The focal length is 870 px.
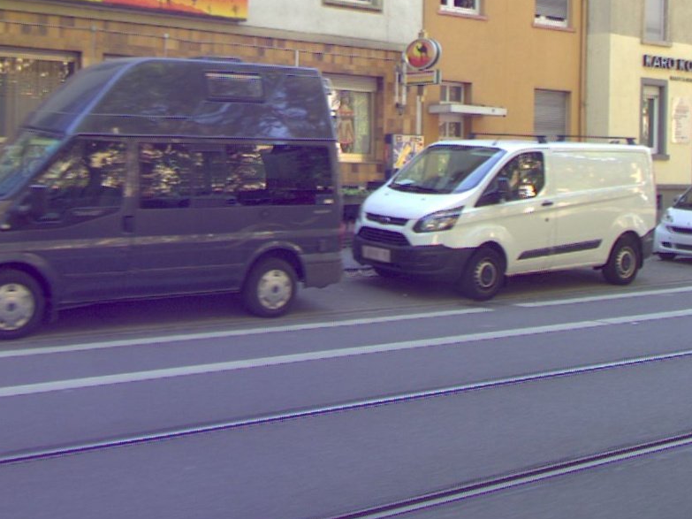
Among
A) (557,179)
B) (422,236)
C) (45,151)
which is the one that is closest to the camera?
(45,151)

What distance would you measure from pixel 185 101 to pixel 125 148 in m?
0.86

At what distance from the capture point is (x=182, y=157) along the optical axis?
8.67 metres

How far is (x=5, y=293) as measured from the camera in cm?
775

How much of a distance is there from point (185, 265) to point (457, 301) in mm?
3575

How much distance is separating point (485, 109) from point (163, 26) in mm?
8251

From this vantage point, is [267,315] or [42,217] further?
[267,315]

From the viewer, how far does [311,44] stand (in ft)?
60.3

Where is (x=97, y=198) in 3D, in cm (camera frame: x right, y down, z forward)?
(-263, -60, 892)

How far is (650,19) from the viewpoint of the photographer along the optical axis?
24.4 metres

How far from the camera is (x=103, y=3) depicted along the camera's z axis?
50.5 ft

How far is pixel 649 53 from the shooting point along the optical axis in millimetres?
24167

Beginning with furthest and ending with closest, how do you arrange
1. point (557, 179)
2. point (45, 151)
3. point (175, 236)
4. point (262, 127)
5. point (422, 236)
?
point (557, 179) > point (422, 236) > point (262, 127) > point (175, 236) > point (45, 151)

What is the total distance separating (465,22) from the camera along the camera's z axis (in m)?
21.2

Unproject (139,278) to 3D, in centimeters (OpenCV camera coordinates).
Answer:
(-209, 19, 867)

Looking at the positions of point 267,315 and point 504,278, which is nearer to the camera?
point 267,315

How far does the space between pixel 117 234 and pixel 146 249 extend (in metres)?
0.33

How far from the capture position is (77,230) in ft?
26.5

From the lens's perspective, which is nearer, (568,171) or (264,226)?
(264,226)

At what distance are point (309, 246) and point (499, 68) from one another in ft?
44.4

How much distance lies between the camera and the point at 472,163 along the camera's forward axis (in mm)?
13003

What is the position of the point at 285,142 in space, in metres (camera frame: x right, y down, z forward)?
(-0.68, -1.23, 9.53)

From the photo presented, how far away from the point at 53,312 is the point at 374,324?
10.8ft
